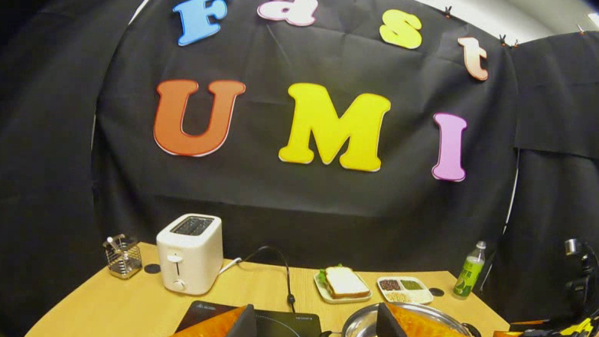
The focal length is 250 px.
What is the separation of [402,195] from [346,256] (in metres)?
0.30

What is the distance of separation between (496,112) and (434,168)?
441 millimetres

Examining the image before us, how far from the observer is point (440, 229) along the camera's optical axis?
776 mm

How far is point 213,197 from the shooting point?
0.73 m

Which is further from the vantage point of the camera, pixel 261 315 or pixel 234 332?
pixel 261 315

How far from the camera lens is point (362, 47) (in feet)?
2.44

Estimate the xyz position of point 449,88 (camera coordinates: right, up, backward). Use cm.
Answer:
(54.7, 36.8, -75.6)

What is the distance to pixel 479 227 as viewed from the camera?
0.76 metres

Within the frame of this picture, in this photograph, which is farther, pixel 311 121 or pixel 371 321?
pixel 311 121

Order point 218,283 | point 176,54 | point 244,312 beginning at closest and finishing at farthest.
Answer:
1. point 244,312
2. point 218,283
3. point 176,54

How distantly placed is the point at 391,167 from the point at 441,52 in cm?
58.6

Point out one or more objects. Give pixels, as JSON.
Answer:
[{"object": "small wire holder", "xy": [122, 257]}]

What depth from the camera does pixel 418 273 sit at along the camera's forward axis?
0.66 metres

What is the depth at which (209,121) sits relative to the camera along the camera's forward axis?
2.373ft

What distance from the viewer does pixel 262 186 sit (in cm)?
74.3

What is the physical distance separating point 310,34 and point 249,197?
0.65m

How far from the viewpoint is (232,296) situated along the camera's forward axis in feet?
1.61

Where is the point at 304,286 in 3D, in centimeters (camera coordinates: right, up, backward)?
(0.9, -34.9, -57.5)
